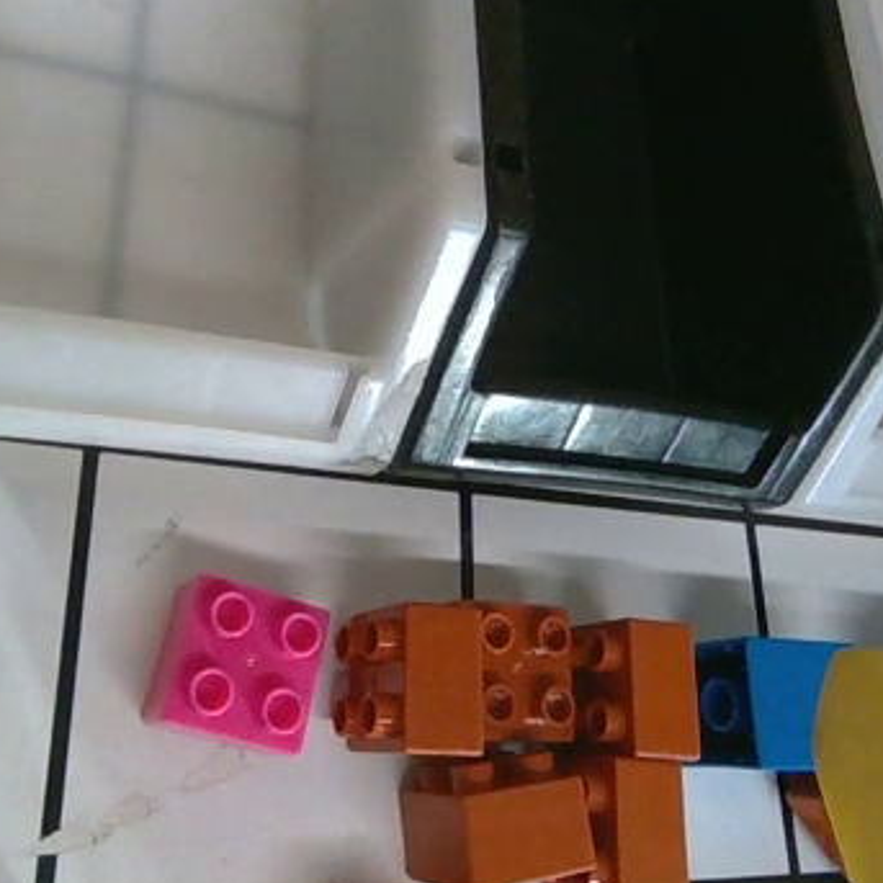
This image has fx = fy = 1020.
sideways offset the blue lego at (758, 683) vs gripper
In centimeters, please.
Right: 9.7 cm.
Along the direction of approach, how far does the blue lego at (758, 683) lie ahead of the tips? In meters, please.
0.120 m.
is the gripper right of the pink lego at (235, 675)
Yes.
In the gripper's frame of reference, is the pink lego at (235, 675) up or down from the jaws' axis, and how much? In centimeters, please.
Down: 9.0 cm.
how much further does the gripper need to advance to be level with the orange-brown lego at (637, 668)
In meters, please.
0.112 m.
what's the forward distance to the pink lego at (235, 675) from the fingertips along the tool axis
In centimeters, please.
9.1 cm.
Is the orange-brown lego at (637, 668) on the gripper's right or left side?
Right.
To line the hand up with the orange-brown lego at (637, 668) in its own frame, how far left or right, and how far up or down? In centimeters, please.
Right: 6.3 cm / down: 10.8 cm.
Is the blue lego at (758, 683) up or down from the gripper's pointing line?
Down.
